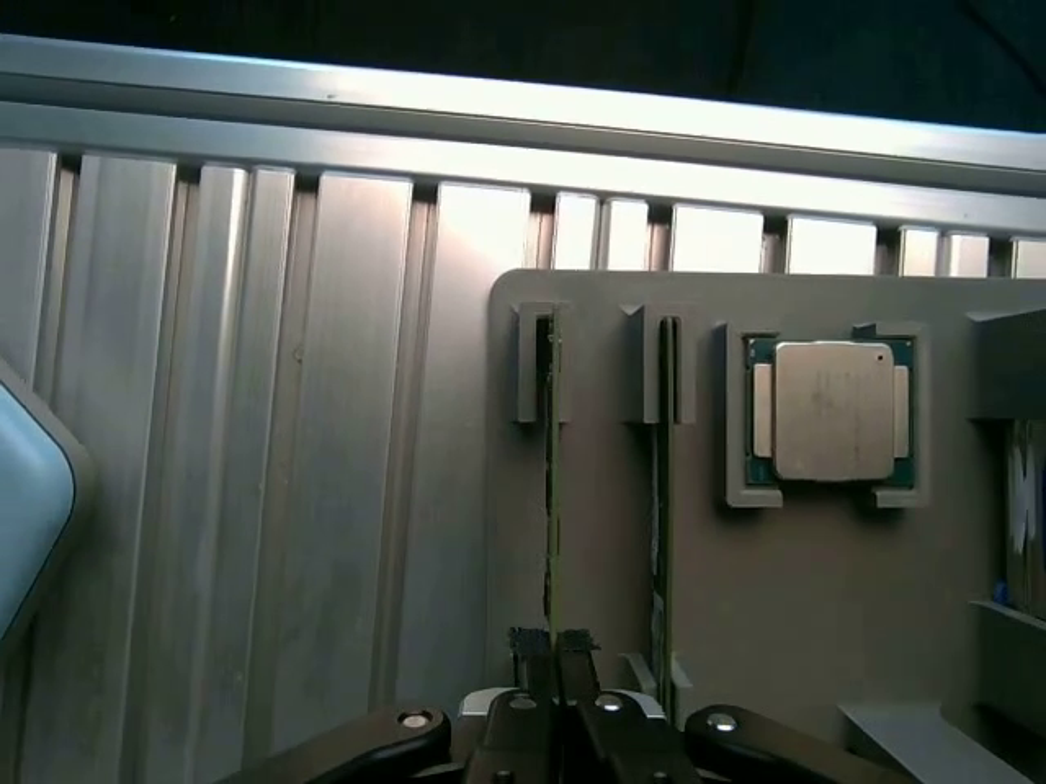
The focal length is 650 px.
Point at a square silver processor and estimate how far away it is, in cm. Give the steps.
Pixel: (834, 387)
Edges: (834, 342), (834, 481)
Span in pixels = 481 - 342 = 139 px
Actual span: about 4.2 cm
Depth = focal length * actual span / span in pixels = 650 * 4.2 / 139 = 19.6 cm
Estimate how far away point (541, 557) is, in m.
0.21
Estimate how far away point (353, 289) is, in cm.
21.5
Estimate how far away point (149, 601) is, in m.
0.21
